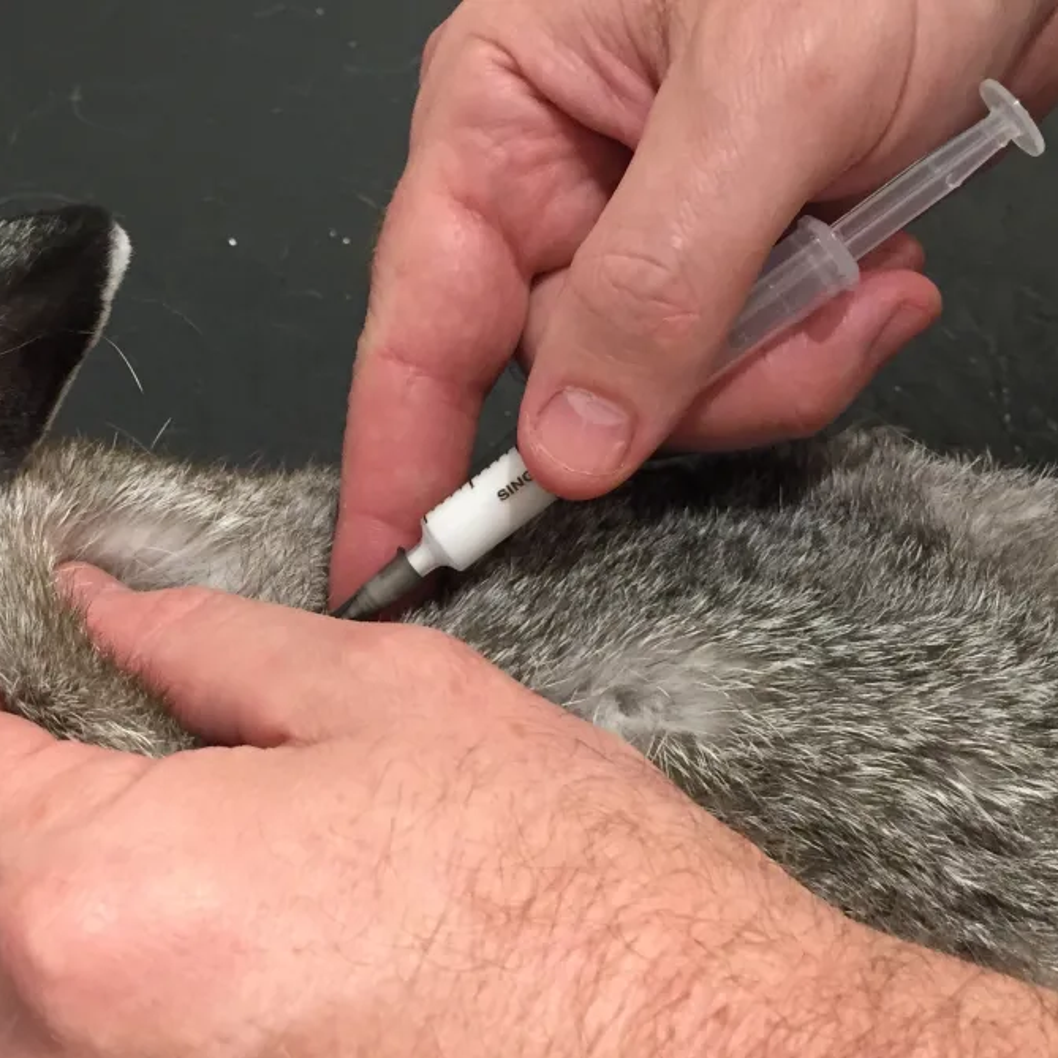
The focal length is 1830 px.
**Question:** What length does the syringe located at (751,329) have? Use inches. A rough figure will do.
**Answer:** Physically, the syringe located at (751,329) is about 5 inches in length.

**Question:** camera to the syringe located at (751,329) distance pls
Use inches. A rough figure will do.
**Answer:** The syringe located at (751,329) is at a depth of 12 inches.

